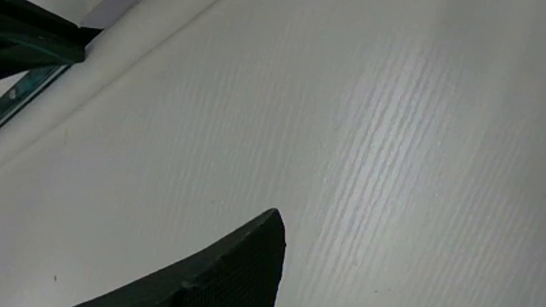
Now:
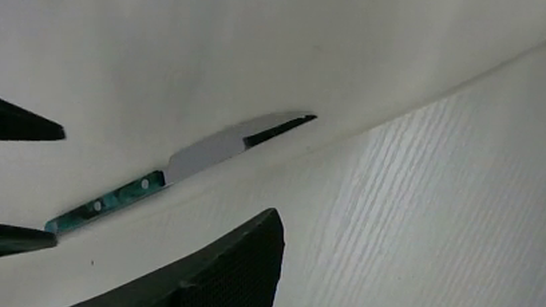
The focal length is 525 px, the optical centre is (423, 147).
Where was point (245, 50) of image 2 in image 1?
[202, 46]
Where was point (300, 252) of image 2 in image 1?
hidden
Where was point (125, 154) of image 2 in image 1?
[83, 162]
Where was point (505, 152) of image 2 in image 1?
[484, 152]
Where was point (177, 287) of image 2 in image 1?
on the gripper
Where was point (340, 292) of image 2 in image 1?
[314, 306]
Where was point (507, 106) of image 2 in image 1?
[486, 101]
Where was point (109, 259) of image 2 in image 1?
[73, 272]
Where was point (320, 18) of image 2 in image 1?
[280, 8]
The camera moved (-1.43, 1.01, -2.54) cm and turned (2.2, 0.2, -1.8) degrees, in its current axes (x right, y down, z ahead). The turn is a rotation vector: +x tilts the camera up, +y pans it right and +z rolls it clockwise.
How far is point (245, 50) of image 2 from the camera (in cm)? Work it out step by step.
In image 1: (202, 46)
Lens distortion: small
Without the rotation = (202, 46) rotated by (-2.2, -0.2, 1.8) degrees = (204, 60)
Disparity in x = 204 − 245 = -41 px
Pixels from centre = 204 − 423 = -219 px
Depth = (focal length × move right − pixels from centre × move ahead) ÷ disparity = (525 × (-1.43) − (-219) × (-2.54)) ÷ (-41) = (-750.75 − 556.26) ÷ (-41) = -1307.01 ÷ (-41) = 31.9 cm
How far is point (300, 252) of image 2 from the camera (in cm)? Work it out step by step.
In image 1: hidden, so can't triangulate
Depth ≈ 31.2 cm
